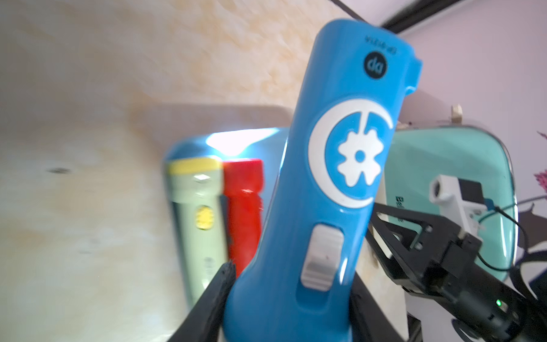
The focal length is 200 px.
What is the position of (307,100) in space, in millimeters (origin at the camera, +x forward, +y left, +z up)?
(69, -12, 23)

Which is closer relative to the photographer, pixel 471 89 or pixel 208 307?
pixel 208 307

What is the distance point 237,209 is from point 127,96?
0.135 metres

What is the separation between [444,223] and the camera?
0.212 metres

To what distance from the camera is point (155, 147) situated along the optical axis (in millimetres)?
191

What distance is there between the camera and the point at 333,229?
0.217 ft

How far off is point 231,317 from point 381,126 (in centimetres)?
7.5

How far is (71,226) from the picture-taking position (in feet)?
0.516

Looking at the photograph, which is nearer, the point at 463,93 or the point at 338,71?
the point at 338,71

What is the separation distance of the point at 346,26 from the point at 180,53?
0.198 m

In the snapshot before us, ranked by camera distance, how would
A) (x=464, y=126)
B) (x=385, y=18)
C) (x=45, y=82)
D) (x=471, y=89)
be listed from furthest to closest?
1. (x=385, y=18)
2. (x=471, y=89)
3. (x=464, y=126)
4. (x=45, y=82)

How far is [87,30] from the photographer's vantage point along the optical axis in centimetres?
16.5

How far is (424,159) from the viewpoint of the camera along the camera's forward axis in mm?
325

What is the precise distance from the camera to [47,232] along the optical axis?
0.150m

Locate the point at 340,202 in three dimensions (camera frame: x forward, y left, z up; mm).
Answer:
(66, -22, -9)

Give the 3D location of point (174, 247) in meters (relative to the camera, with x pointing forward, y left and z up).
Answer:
(0.198, 0.092, -0.066)

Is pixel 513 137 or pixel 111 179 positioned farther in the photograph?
pixel 513 137

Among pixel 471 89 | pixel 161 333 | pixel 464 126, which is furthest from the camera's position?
pixel 471 89

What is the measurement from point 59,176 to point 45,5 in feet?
0.394

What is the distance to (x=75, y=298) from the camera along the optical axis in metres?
0.158

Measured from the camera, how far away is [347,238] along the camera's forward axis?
0.220 feet

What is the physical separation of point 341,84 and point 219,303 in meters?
0.078

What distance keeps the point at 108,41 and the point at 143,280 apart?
0.193m
